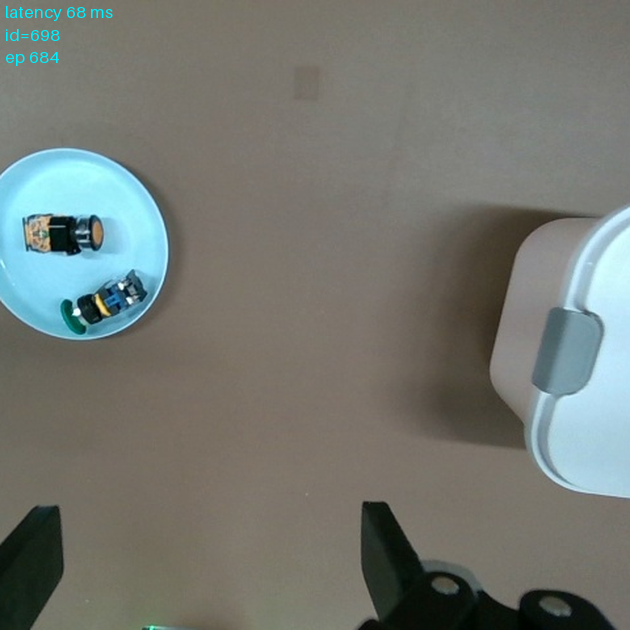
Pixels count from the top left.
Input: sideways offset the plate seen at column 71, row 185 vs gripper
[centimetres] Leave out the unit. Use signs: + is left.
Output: 16.1
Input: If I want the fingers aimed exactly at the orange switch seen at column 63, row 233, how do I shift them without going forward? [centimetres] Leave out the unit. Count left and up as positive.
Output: 16.1, 11.6
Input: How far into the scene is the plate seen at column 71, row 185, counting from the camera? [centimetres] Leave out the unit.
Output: 49.3
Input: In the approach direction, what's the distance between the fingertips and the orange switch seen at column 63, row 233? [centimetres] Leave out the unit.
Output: 32.0
